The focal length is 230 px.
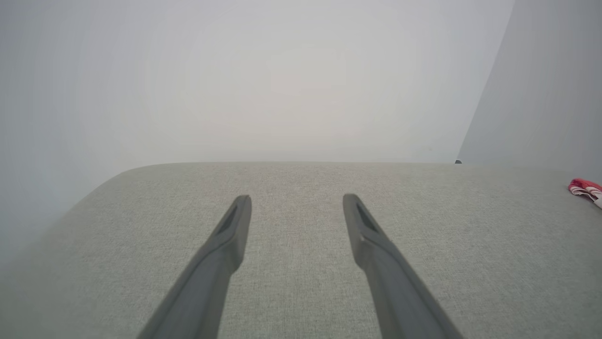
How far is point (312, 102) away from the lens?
648 millimetres

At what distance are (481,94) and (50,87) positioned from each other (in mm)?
1178

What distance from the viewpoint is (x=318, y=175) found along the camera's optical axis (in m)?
0.43

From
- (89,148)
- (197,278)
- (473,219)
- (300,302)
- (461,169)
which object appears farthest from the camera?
(89,148)

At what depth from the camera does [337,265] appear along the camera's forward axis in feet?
0.81

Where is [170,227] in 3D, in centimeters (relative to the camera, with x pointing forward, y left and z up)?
(30.2, 17.2, -8.8)

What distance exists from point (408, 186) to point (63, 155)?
3.007ft

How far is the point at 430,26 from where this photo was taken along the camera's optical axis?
0.58m

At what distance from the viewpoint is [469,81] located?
649mm

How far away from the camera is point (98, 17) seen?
49.0cm

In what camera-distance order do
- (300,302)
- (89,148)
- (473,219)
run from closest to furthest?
(300,302) < (473,219) < (89,148)

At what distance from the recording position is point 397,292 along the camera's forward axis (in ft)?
0.20

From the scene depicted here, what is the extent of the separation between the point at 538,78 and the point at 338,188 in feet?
2.45

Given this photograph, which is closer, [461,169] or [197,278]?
[197,278]

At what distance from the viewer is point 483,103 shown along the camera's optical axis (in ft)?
2.24

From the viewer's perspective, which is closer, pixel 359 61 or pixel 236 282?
pixel 236 282

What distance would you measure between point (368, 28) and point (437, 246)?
20.54 inches

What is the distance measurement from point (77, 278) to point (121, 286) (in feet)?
0.18

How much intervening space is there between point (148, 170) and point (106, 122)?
298 millimetres

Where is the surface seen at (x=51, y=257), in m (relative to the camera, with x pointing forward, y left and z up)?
(0.262, 0.299, -0.116)

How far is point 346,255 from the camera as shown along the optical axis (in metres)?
0.26

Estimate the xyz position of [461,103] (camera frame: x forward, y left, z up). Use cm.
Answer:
(68.1, -48.0, 17.0)

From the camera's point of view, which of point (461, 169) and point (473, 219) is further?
point (461, 169)
